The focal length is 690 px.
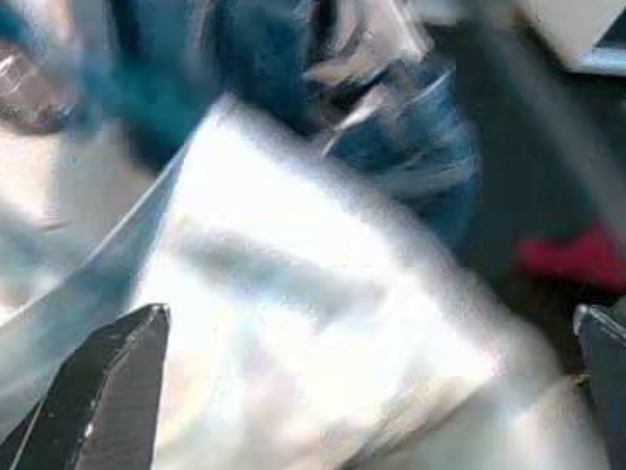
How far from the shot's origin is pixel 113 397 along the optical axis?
86 millimetres

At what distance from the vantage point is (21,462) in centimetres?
7.7

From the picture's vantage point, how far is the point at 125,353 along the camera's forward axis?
0.305 ft

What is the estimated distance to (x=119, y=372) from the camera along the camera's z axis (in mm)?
90

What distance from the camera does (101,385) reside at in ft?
0.278
